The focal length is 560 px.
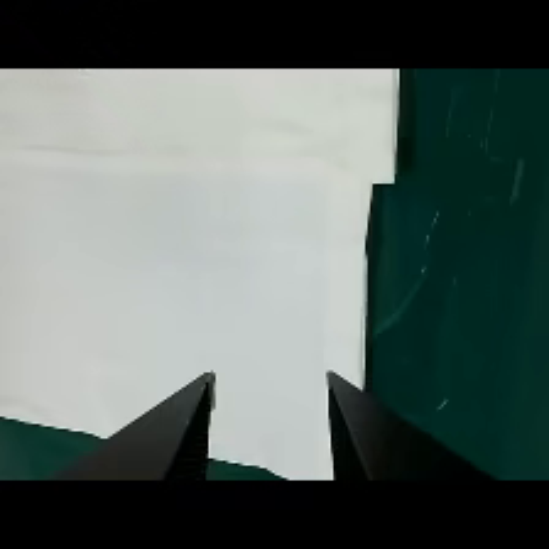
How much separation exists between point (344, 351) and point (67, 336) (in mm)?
181

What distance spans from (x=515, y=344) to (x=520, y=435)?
0.055m

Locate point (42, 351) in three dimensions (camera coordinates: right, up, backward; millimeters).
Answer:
(-133, -32, -381)

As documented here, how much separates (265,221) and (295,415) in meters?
0.122

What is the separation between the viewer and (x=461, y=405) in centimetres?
31.0

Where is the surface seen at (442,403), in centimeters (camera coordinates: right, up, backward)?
(11.3, -5.5, -31.3)

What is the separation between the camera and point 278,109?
27.6 cm

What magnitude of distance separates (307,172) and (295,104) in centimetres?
3.4

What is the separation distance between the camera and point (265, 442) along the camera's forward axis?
1.179 feet

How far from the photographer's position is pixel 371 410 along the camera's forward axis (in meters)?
0.141

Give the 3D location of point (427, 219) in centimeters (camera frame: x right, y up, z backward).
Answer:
(9.3, 4.2, -27.7)

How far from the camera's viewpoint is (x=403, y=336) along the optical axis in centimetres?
30.4

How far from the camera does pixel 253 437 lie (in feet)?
1.183

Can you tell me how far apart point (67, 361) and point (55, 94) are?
6.69 inches

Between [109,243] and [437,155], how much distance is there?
18.7 centimetres

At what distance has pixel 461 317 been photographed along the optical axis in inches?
11.45

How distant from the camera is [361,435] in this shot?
135mm

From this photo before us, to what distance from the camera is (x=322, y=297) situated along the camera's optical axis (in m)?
0.309
